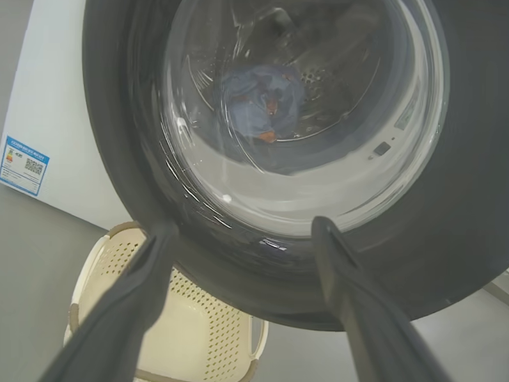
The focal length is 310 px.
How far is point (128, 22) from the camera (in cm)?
33.7
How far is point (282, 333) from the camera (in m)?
0.75
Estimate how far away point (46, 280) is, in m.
0.50
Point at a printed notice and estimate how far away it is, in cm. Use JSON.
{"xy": [24, 163], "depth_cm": 50.0}
